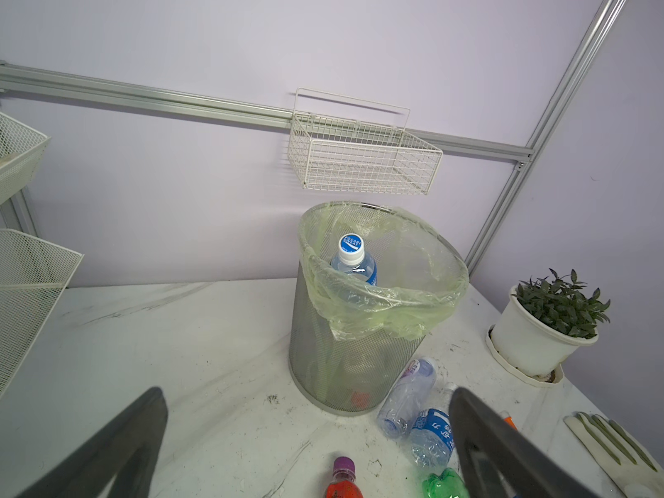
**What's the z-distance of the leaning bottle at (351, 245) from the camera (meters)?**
Its depth is about 0.333 meters.

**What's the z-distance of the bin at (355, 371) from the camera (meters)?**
Its depth is about 0.427 meters.

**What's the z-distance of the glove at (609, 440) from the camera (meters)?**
Its depth is about 0.589 meters.

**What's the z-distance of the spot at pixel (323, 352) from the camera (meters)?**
Its depth is about 0.434 meters.

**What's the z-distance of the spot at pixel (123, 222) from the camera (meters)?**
Its depth is about 0.565 meters.

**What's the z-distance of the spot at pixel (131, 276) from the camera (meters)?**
Its depth is about 0.634 meters.

